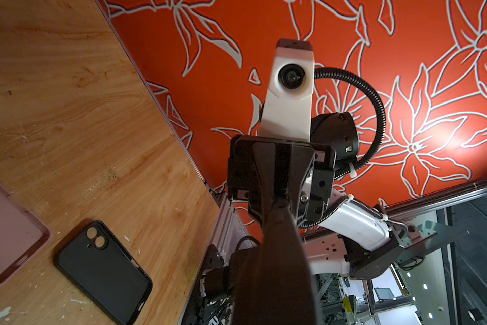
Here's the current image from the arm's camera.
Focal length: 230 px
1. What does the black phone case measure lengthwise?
approximately 0.150 m
